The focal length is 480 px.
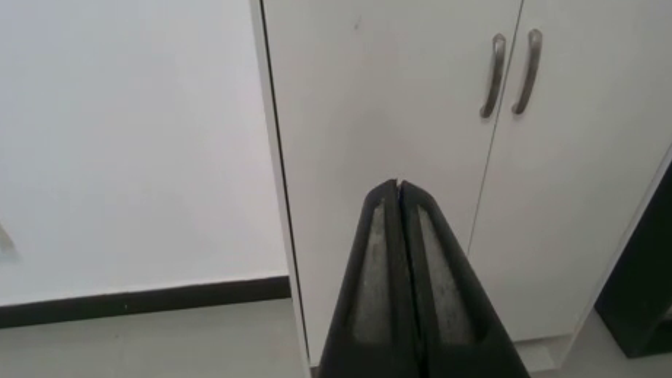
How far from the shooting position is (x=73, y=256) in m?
1.07

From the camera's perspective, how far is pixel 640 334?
3.268 feet

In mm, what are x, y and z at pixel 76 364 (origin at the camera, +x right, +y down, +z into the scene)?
(-604, 408, 1108)

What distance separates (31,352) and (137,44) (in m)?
0.81

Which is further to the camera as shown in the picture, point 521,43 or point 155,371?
point 155,371

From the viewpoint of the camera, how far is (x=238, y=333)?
3.767 feet

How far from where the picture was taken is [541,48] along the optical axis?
21.41 inches

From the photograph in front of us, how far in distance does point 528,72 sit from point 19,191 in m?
0.95

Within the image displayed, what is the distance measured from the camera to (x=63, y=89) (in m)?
0.84

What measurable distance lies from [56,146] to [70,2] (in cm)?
27.7

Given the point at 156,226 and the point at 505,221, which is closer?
the point at 505,221

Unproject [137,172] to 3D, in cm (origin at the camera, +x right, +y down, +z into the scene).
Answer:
(-38.8, -3.0, 95.5)

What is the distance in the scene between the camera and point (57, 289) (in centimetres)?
113.1

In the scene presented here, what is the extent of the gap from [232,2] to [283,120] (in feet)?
1.08

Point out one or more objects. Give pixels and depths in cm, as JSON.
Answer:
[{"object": "white cabinet", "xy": [508, 139], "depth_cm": 62.2}]

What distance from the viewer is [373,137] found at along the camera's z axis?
0.59m

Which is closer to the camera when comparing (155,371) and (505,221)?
(505,221)

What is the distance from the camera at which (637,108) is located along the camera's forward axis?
617 millimetres
